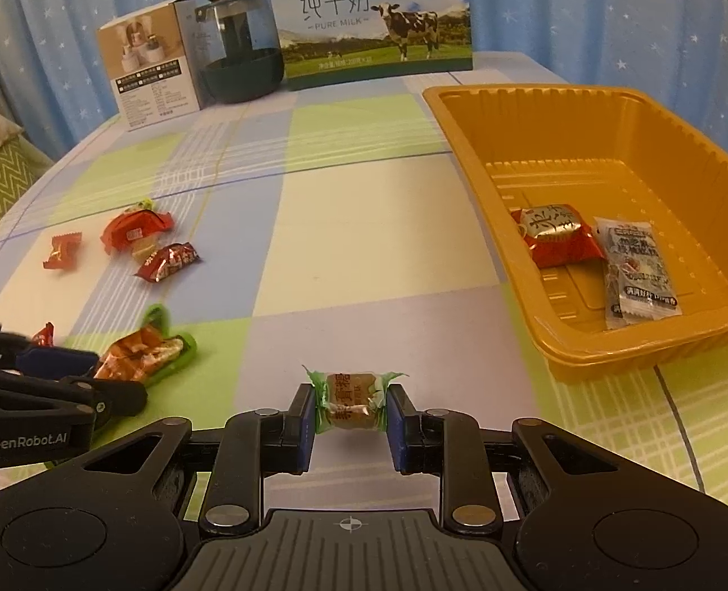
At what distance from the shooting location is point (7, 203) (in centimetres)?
86.6

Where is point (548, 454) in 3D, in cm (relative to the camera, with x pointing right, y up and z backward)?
(3.6, -3.1, -7.3)

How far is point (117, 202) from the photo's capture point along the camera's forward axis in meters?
0.383

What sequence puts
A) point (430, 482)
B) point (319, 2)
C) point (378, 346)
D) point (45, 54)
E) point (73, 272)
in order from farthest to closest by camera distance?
point (45, 54), point (319, 2), point (73, 272), point (378, 346), point (430, 482)

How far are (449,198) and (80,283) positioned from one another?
30.6cm

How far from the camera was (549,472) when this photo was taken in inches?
2.62

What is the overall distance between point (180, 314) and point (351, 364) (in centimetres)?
12.1

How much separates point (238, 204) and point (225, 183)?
0.155 feet

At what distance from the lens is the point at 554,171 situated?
32.0 centimetres

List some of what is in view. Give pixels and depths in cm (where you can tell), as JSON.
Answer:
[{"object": "orange tray", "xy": [486, 140], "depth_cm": 32.4}, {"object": "small green-wrapped candy", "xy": [351, 400], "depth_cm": 13.8}, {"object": "clear sachet", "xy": [638, 270]}, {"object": "small white box", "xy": [152, 64], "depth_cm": 50.0}, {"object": "dark glass pot", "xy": [239, 53]}, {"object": "milk carton box", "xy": [371, 14], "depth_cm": 48.7}]

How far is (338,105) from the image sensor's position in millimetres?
477

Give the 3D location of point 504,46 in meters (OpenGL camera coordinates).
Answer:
(0.269, 0.466, -0.664)

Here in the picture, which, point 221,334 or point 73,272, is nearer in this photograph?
point 221,334

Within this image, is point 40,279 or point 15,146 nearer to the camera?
point 40,279

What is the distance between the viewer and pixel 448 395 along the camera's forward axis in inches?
7.55

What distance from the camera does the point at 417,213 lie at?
0.980 ft

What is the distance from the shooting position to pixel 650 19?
1.703 ft

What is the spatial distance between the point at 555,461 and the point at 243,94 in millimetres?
606
